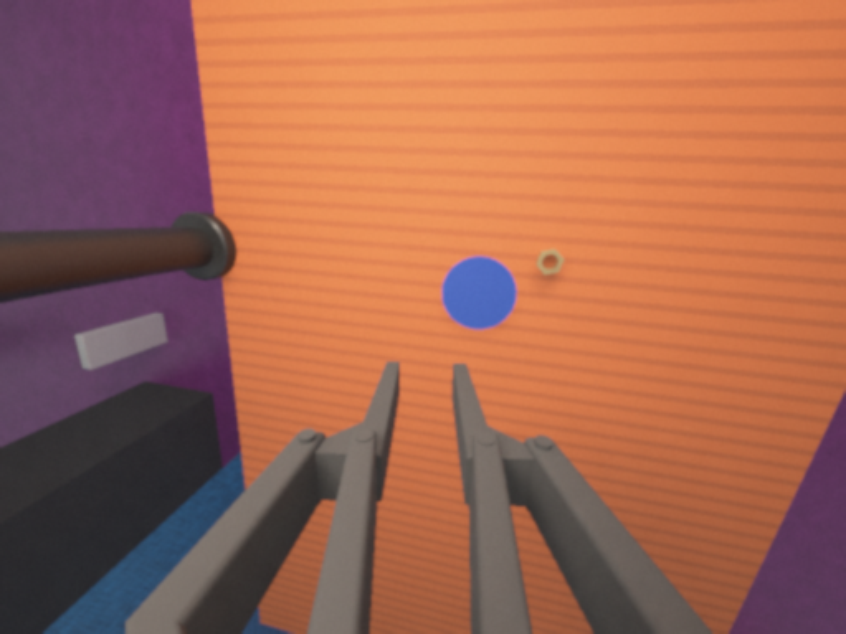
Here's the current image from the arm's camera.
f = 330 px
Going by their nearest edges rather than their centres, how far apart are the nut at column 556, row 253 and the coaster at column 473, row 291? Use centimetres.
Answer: 2.8
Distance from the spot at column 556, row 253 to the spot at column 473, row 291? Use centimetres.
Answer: 10.0
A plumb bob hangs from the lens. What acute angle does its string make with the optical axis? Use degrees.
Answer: 19
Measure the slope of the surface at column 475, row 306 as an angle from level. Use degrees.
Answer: 0
